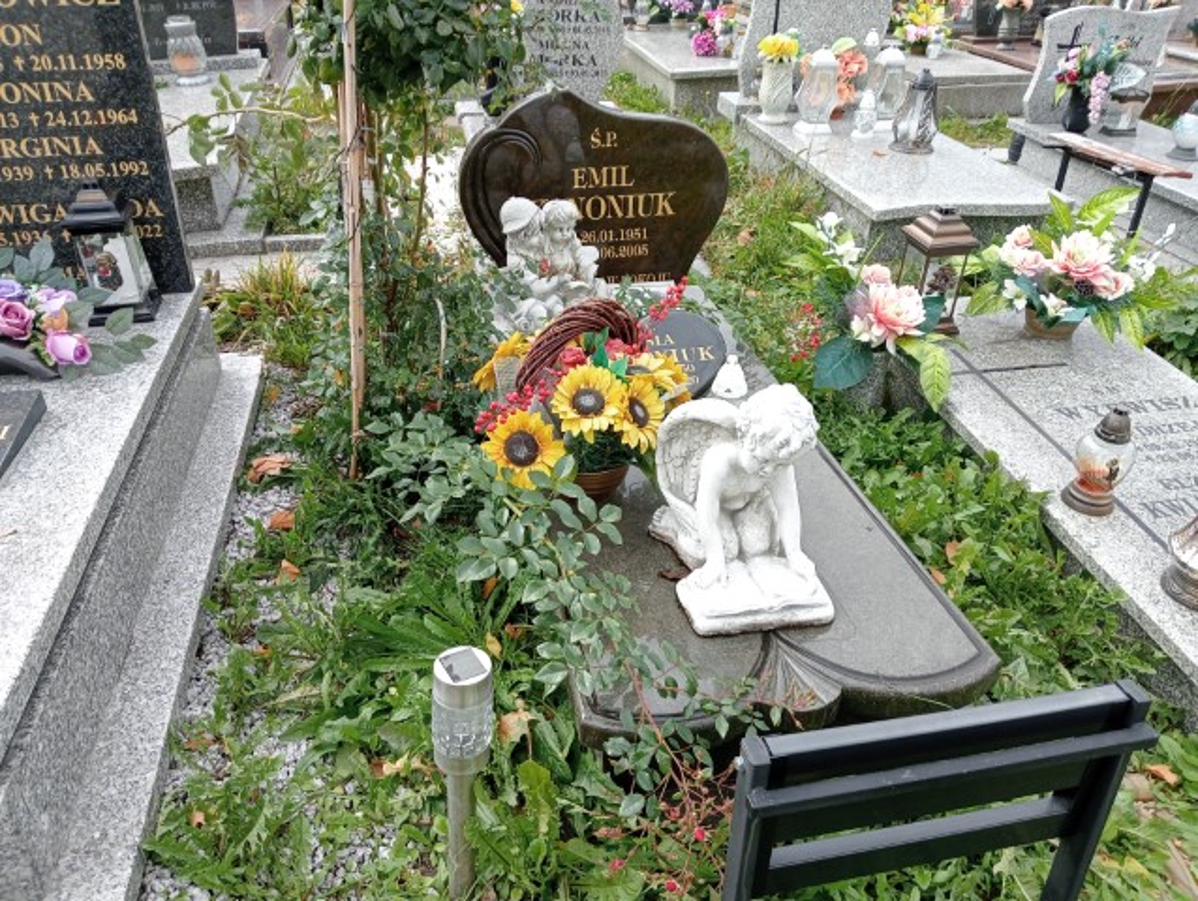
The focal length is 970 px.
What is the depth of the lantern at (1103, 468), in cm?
209.1
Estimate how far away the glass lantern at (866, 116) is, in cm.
453.8
